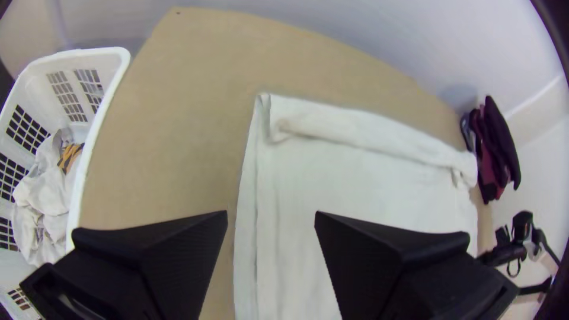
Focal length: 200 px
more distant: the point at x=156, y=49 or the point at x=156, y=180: point at x=156, y=49
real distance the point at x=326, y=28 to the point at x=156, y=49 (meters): 0.373
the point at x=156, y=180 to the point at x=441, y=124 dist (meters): 0.667
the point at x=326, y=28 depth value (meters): 0.393
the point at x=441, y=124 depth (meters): 0.423
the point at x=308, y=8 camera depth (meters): 0.348
